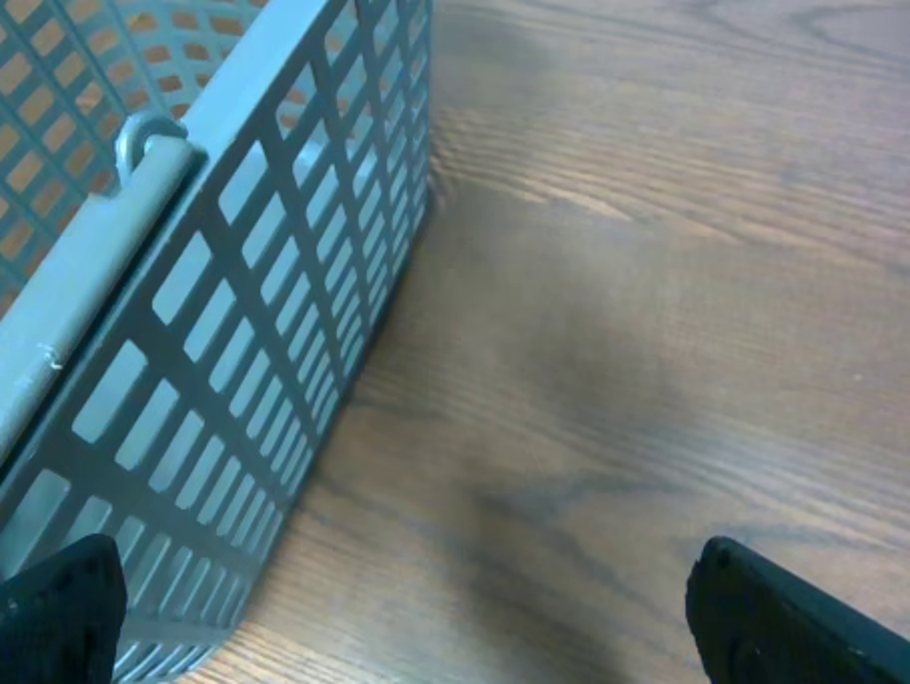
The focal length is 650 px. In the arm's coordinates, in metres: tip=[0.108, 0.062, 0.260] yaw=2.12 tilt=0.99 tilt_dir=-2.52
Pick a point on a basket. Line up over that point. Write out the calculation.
Basket: at (61, 364)
Going straight down, the gripper lands at: (453, 681)
Error right in the picture ~ -0.061 m
Error up in the picture ~ 0.036 m
Picture right, in the arm's axes = (cos(yaw), sin(yaw)) = (cos(2.12), sin(2.12)) = (-0.522, 0.853)
Picture up, in the arm's axes = (-sin(yaw), cos(yaw)) = (-0.853, -0.522)
Move = error right * picture right + error up * picture up = -0.061 * (-0.522, 0.853) + 0.036 * (-0.853, -0.522) = (0.001, -0.071) m
New position = tip + move = (0.108, 0.062) + (0.001, -0.071) = (0.109, -0.009) m
Distance to move = sqrt(0.001**2 + (-0.071)**2) = 0.071 m
Lined up already (within 0.02 m)? 0.071 >= 0.02, so no
